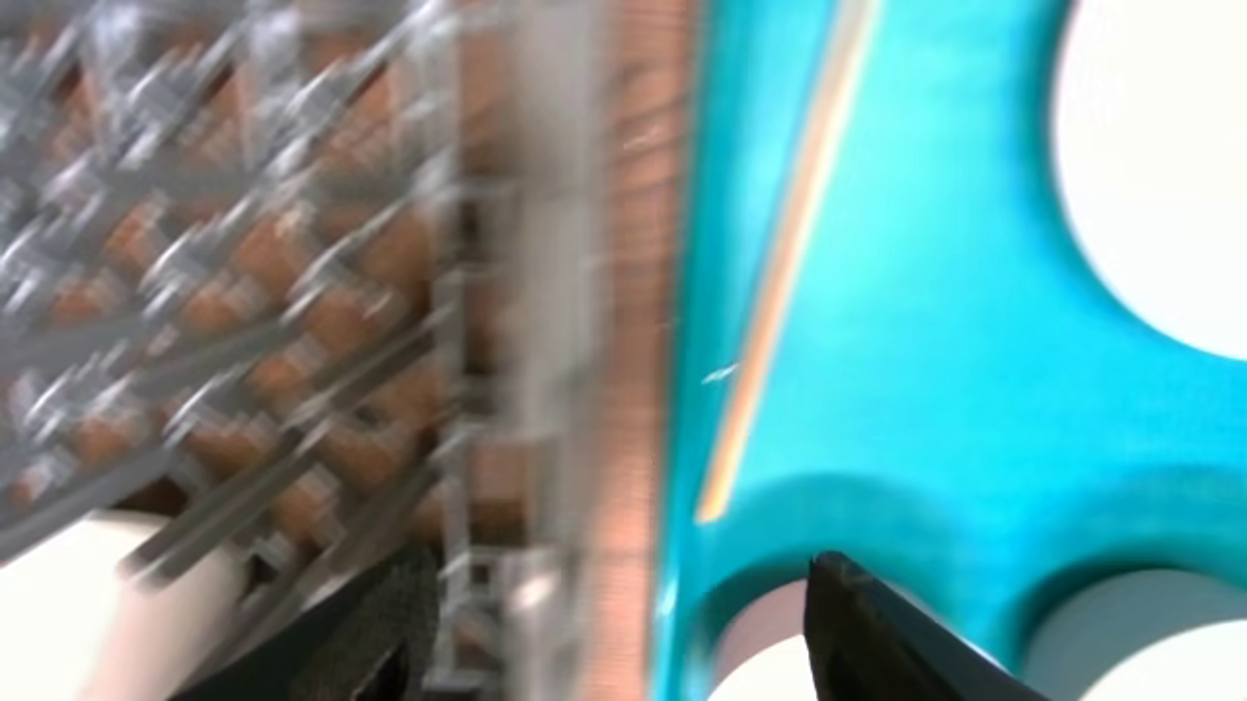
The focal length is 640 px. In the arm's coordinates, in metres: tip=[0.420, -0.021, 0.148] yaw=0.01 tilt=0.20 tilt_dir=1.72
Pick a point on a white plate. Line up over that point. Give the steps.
White plate: at (1150, 110)
Spot straight below the gripper: (635, 340)
Error right in the image ≈ 0.166 m
Error up in the image ≈ 0.082 m
Image right, in the arm's axes = (cos(yaw), sin(yaw)) = (cos(0.01), sin(0.01)) = (1.000, 0.010)
Image up, in the arm's axes = (-sin(yaw), cos(yaw)) = (-0.010, 1.000)
Move = error right * image right + error up * image up = 0.166 * (1.000, 0.010) + 0.082 * (-0.010, 1.000) = (0.165, 0.084) m
Goal = tip + move = (0.420, -0.021) + (0.165, 0.084) = (0.585, 0.063) m
Distance to move = sqrt(0.165^2 + 0.084^2) = 0.185 m
Lined up to begin with (within 0.02 m)? 0.185 >= 0.02, so no
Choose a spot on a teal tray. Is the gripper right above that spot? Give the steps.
Teal tray: at (998, 446)
Spot straight below the gripper: (635, 340)
Error right in the image ≈ 0.144 m
Error up in the image ≈ -0.040 m
Image right, in the arm's axes = (cos(yaw), sin(yaw)) = (cos(0.01), sin(0.01)) = (1.000, 0.010)
Image up, in the arm's axes = (-sin(yaw), cos(yaw)) = (-0.010, 1.000)
Move = error right * image right + error up * image up = 0.144 * (1.000, 0.010) + (-0.040) * (-0.010, 1.000) = (0.144, -0.039) m
Goal = tip + move = (0.420, -0.021) + (0.144, -0.039) = (0.564, -0.060) m
Distance to move = sqrt(0.144^2 + (-0.039)^2) = 0.149 m
Lined up (within 0.02 m)? 0.149 >= 0.02, so no
